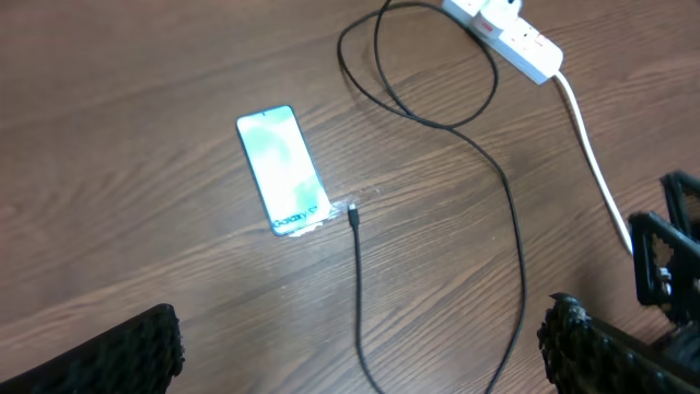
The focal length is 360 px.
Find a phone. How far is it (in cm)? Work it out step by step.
Position in the image: (295, 198)
Opposite edges: (264, 111), (304, 226)
Apparent size = √((304 - 264)² + (226 - 111)²) = 122 px
Real size ≈ 15.7 cm
Depth = focal length · real size / apparent size = 360 · 15.7 / 122 = 46.3 cm
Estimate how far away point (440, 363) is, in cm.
43.8
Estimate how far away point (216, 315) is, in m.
0.403
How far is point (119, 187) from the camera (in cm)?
41.3
